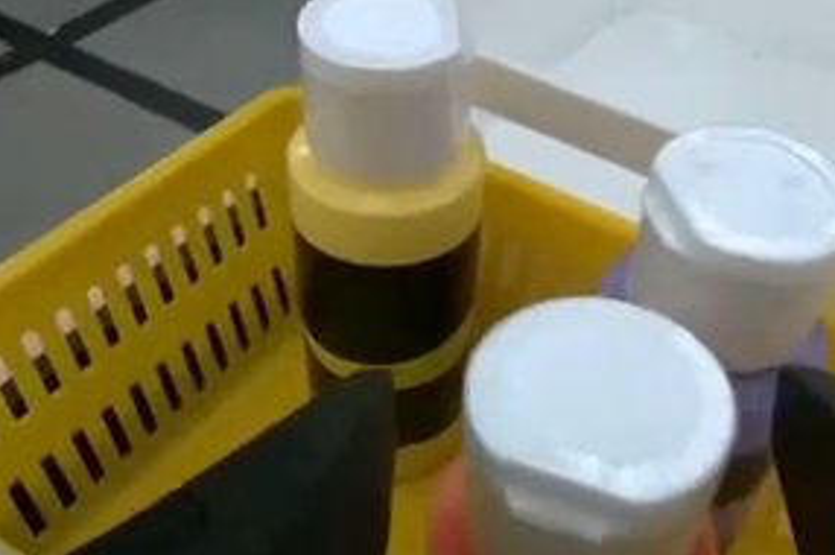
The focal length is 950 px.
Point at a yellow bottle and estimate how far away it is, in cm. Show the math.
Position in the image: (386, 165)
Opposite edges: (296, 232), (480, 232)
Size in the image = 480 - 296 = 184 px
Real size: about 3.1 cm
Distance = focal length * real size / size in the image = 950 * 3.1 / 184 = 16.0 cm
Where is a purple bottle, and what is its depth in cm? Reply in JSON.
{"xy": [751, 203], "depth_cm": 11.7}
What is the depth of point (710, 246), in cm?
11.2
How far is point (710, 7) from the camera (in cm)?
34.7
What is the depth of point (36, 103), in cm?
171.6
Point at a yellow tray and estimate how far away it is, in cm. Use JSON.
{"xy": [147, 290], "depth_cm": 18.6}
